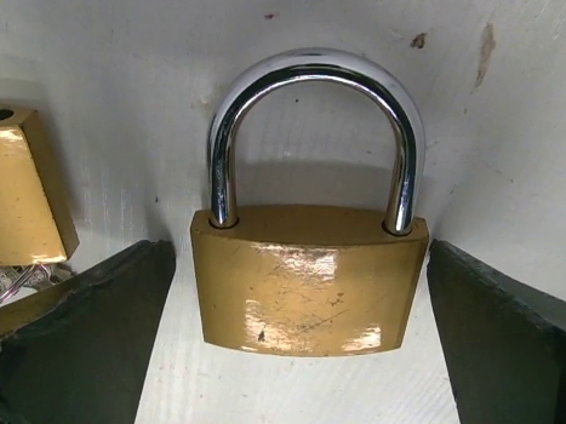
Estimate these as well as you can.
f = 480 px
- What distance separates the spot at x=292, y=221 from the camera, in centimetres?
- 13.4 cm
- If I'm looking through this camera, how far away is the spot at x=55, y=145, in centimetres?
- 13.2 cm
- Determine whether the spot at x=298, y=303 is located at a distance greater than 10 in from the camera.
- no
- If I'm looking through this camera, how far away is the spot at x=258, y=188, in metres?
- 0.138 m
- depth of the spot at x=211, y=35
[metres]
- 0.110 m
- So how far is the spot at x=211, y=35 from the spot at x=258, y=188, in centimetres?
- 4.5 cm
